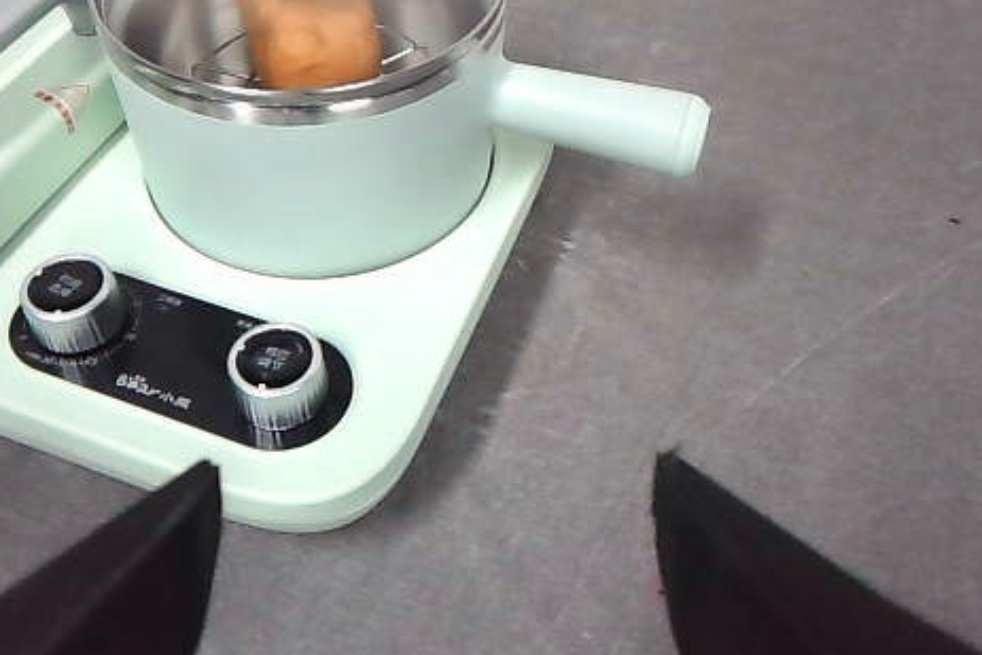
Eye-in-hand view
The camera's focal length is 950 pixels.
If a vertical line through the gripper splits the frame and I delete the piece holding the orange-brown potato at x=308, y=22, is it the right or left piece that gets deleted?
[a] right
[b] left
[b] left
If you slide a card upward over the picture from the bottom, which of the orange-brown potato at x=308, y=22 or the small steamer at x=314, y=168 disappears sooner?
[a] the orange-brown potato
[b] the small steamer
[b] the small steamer
